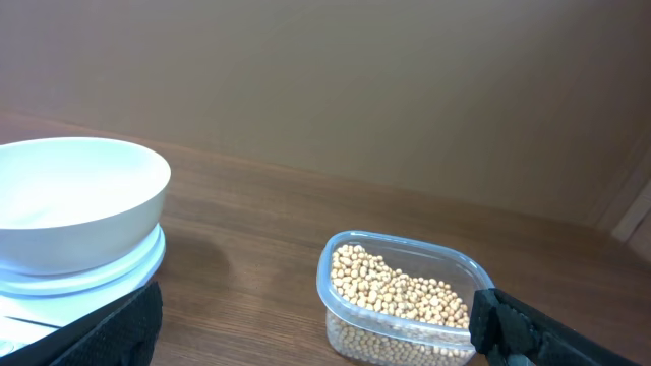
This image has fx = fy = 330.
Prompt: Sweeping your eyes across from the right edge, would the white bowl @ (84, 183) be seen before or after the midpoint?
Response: after

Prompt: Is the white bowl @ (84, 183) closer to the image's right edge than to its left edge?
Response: no

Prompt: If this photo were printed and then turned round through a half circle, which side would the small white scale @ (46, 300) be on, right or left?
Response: right

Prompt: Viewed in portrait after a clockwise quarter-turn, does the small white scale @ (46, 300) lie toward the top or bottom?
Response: top

